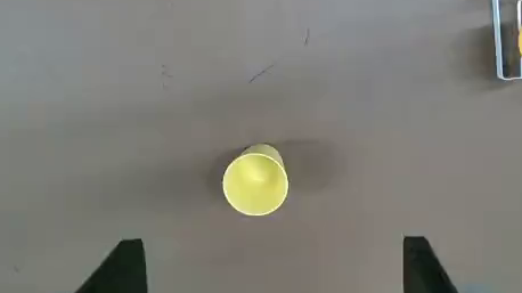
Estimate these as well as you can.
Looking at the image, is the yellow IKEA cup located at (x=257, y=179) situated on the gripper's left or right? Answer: left
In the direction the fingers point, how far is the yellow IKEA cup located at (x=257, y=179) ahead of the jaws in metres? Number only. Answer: 0.414
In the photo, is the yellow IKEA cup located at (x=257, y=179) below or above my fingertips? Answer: above
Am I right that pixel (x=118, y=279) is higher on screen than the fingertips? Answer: no
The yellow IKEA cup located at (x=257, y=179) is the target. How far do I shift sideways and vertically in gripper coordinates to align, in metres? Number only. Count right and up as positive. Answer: (-0.053, -0.118)
